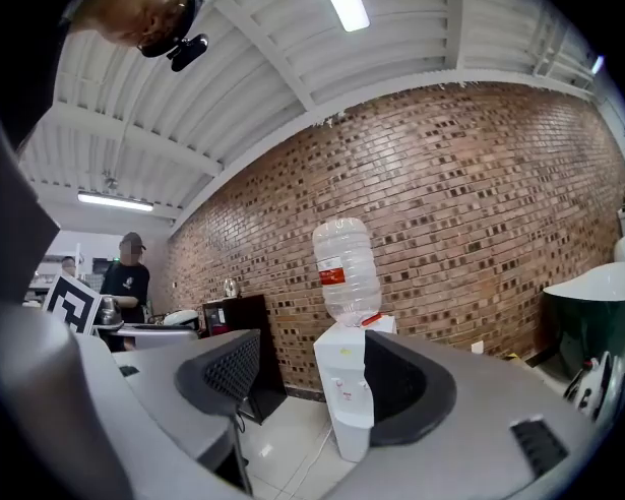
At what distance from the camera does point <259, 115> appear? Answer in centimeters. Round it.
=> 135
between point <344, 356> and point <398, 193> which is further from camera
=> point <398, 193>
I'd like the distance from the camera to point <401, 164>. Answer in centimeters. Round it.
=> 89
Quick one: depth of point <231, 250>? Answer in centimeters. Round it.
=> 158
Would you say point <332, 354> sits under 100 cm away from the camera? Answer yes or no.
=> Yes.
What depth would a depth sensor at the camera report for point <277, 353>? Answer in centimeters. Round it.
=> 124
